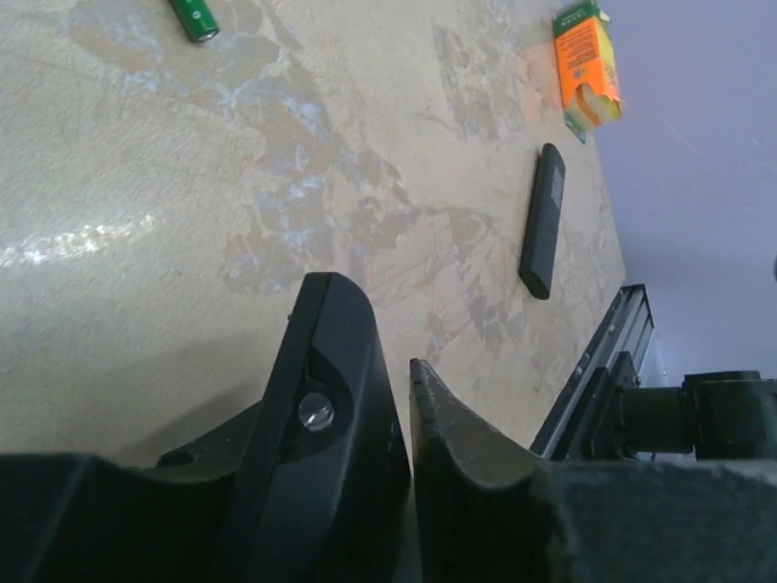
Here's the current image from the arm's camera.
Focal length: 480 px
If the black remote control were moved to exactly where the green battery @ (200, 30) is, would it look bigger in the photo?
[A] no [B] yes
[B]
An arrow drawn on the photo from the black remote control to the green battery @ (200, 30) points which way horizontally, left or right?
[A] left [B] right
[A]
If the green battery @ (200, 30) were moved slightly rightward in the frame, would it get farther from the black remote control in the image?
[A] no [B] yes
[A]
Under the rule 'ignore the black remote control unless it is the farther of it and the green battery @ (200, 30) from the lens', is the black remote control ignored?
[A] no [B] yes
[A]
